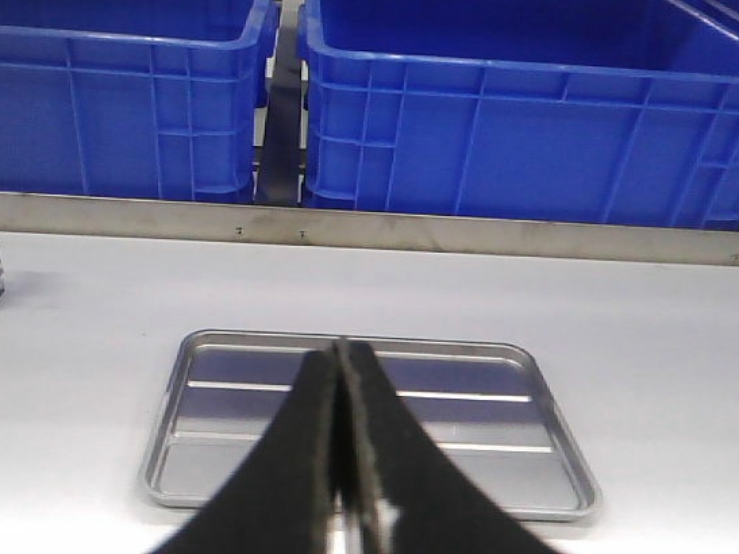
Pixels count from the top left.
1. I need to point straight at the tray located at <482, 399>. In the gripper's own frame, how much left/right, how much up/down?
9.3 centimeters right, then 18.6 centimeters down.
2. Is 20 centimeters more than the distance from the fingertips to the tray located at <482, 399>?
No.
